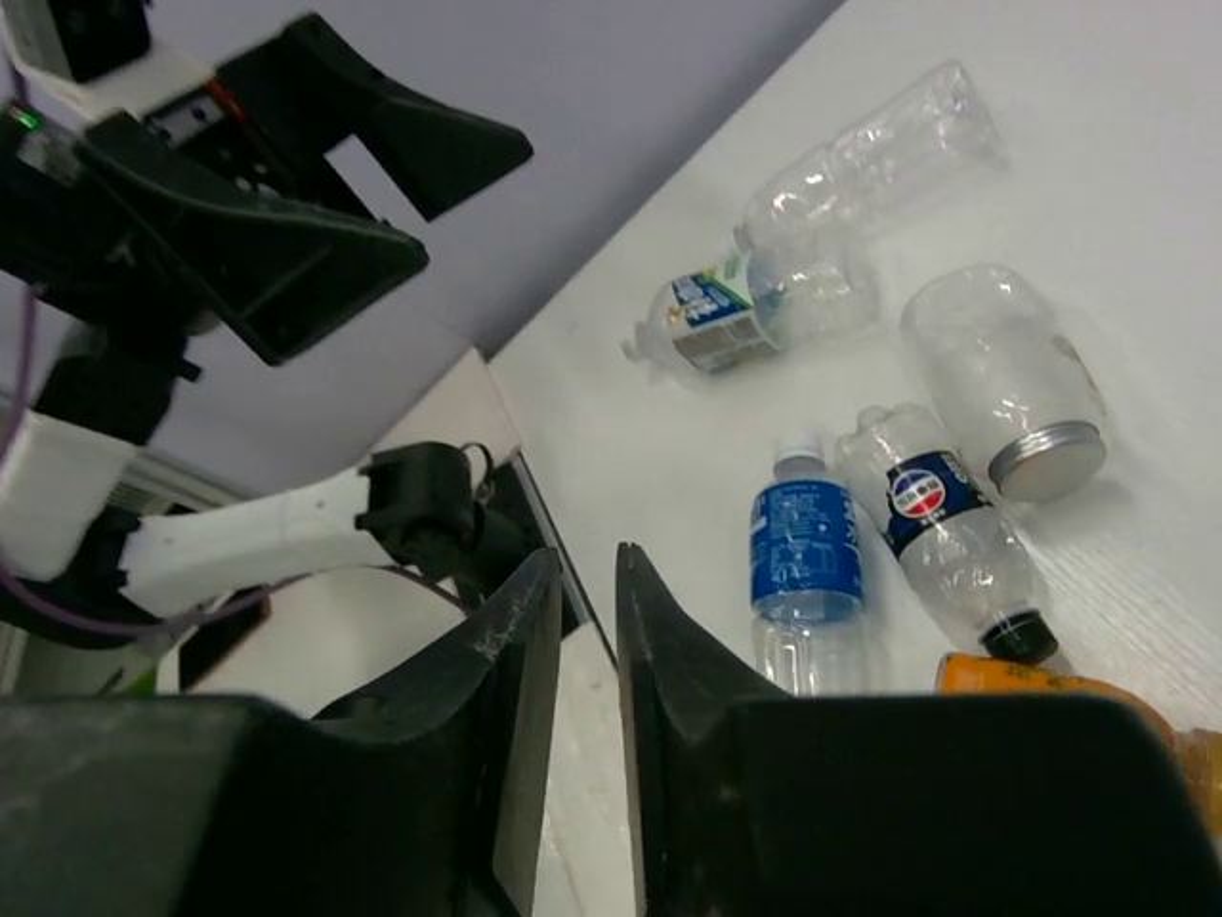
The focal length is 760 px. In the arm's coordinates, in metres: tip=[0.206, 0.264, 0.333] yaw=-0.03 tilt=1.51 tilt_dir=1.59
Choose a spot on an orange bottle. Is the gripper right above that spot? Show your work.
Orange bottle: pixel (961, 673)
Where the gripper would land: (983, 815)
Offset right in the image ≈ 0.019 m (as if seen from straight overhead; perspective puts the point's pixel left of the landing spot)
Offset up in the image ≈ 0.047 m
Image right, in the arm's axes = (cos(yaw), sin(yaw)) = (cos(-0.03), sin(-0.03)) = (1.000, -0.030)
Image up, in the arm's axes = (-sin(yaw), cos(yaw)) = (0.030, 1.000)
Move = offset right · image right + offset up · image up = 0.019 · (1.000, -0.030) + 0.047 · (0.030, 1.000) = (0.020, 0.046) m
New position = tip + move = (0.206, 0.264) + (0.020, 0.046) = (0.226, 0.310) m
Distance to move = √(0.020² + 0.046²) = 0.050 m
Lined up (within 0.02 m)? 0.050 ≥ 0.02, so no
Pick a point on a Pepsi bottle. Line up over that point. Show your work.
Pepsi bottle: pixel (965, 562)
Where the gripper would land: (983, 815)
Offset right in the image ≈ 0.031 m (as if seen from straight overhead; perspective puts the point's pixel left of the landing spot)
Offset up in the image ≈ 0.104 m
Image right, in the arm's axes = (cos(yaw), sin(yaw)) = (cos(-0.03), sin(-0.03)) = (1.000, -0.030)
Image up, in the arm's axes = (-sin(yaw), cos(yaw)) = (0.030, 1.000)
Move = offset right · image right + offset up · image up = 0.031 · (1.000, -0.030) + 0.104 · (0.030, 1.000) = (0.034, 0.103) m
New position = tip + move = (0.206, 0.264) + (0.034, 0.103) = (0.240, 0.367) m
Distance to move = √(0.034² + 0.103²) = 0.108 m
Lined up to begin with (within 0.02 m)? 0.108 ≥ 0.02, so no
